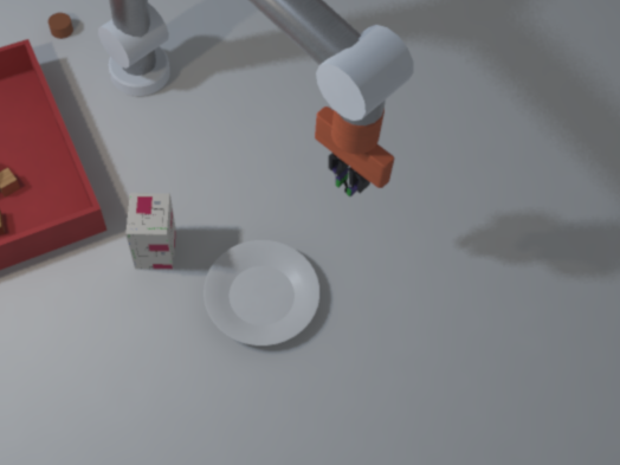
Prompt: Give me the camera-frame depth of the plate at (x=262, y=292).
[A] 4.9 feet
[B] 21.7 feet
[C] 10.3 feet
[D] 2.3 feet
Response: A

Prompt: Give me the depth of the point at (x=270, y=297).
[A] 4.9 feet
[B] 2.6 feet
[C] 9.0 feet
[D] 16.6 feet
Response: A

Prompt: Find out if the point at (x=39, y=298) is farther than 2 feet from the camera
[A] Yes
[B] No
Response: A

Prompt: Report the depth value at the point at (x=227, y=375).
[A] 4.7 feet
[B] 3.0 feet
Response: A

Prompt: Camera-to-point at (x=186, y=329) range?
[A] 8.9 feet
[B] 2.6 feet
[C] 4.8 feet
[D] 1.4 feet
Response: C

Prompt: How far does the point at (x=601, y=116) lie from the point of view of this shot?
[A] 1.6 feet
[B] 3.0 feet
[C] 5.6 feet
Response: C

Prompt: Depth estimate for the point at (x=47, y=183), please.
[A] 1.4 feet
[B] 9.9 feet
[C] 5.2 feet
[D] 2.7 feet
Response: C

